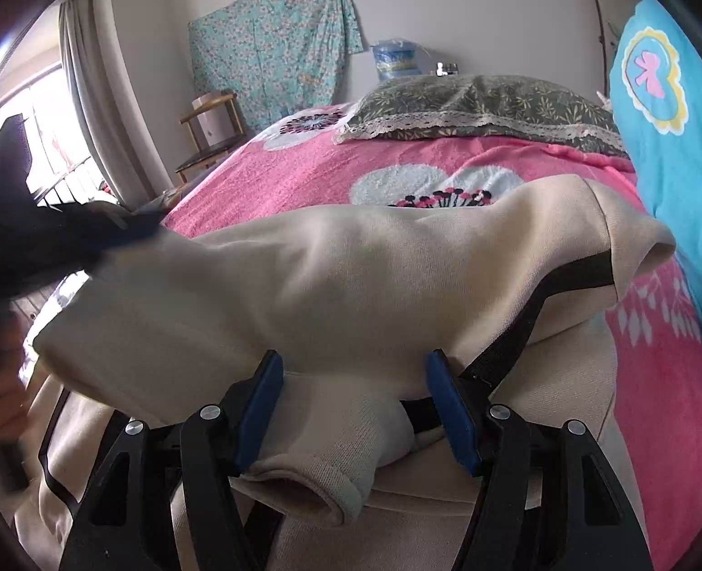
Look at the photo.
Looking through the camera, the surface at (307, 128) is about 46.8 centimetres away.
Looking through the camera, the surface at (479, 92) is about 32.8 centimetres away.
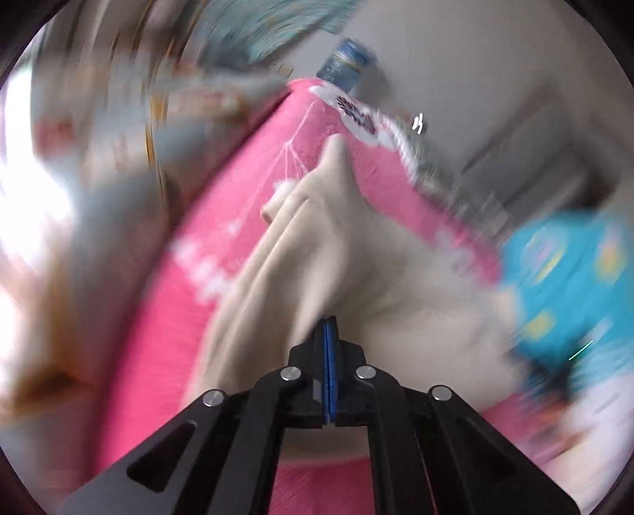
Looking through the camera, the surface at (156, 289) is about 11.9 centimetres away.
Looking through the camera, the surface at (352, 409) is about 6.6 centimetres away.
